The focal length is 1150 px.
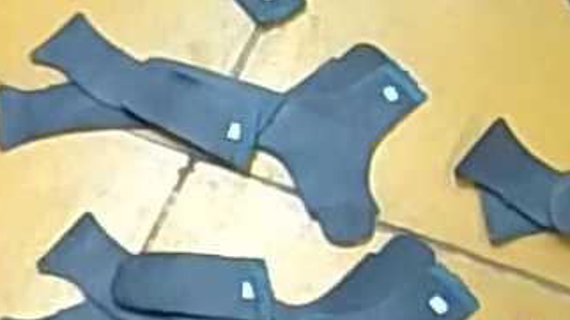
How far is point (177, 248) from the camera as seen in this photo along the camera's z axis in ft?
1.812

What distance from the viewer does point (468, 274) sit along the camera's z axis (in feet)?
1.752

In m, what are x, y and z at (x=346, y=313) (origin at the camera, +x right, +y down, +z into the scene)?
(0.028, 0.070, 0.527)

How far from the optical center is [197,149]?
570mm

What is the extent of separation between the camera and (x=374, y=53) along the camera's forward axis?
58.6 cm

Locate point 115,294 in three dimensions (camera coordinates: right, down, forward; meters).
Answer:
(-0.079, 0.063, 0.541)

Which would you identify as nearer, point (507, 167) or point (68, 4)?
point (507, 167)

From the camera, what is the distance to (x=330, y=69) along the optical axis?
1.911 ft

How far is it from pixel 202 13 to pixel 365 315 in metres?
0.187

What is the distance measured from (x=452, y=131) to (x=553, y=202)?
60 millimetres

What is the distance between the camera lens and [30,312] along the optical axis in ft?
1.783

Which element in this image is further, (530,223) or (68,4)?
(68,4)

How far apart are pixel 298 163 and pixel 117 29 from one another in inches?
4.87

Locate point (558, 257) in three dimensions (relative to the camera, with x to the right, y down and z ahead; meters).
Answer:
(0.127, 0.045, 0.532)

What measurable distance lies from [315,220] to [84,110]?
0.439ft

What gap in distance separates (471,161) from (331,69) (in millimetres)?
86

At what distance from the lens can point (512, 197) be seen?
0.546 m

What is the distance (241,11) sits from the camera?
0.605 m

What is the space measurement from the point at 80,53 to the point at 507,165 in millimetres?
225

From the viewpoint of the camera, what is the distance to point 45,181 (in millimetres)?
572
